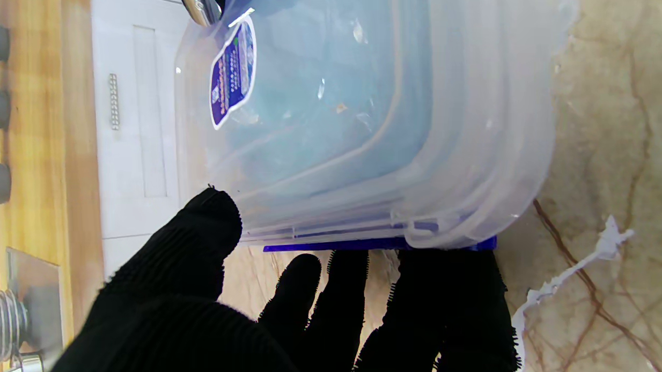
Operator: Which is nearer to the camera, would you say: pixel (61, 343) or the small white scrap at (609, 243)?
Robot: That would be the small white scrap at (609, 243).
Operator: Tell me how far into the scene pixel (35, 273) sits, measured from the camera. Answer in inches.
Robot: 11.7in or so.
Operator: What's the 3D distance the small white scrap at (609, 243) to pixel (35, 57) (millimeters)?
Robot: Around 536mm.
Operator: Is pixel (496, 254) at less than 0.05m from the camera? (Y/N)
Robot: N.
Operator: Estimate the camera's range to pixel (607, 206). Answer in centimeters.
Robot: 9.2cm from the camera.
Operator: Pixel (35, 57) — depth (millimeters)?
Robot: I'd say 340mm.
